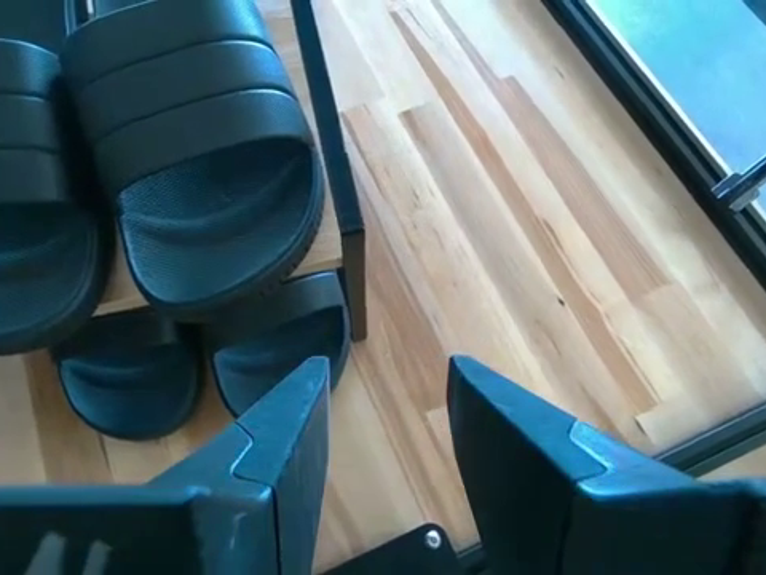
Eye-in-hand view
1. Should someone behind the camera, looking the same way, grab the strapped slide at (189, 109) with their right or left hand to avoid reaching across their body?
left
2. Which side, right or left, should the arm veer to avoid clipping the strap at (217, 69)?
right
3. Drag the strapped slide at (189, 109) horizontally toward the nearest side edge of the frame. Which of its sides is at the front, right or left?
left
